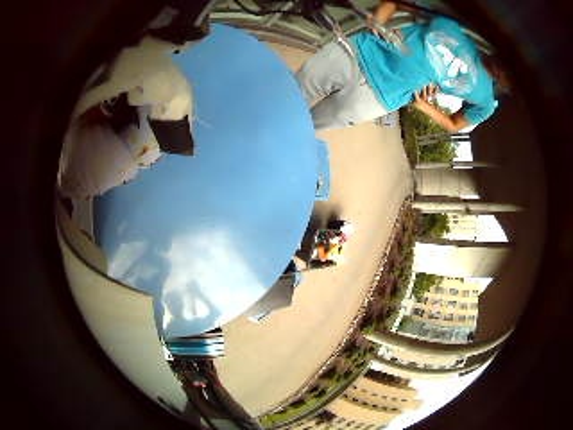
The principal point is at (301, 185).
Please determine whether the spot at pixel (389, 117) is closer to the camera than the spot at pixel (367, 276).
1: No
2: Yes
1
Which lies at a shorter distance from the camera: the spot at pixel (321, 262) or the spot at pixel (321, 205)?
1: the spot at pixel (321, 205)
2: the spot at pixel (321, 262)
2
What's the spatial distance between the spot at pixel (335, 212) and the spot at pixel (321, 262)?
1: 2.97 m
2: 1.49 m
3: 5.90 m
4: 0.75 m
4
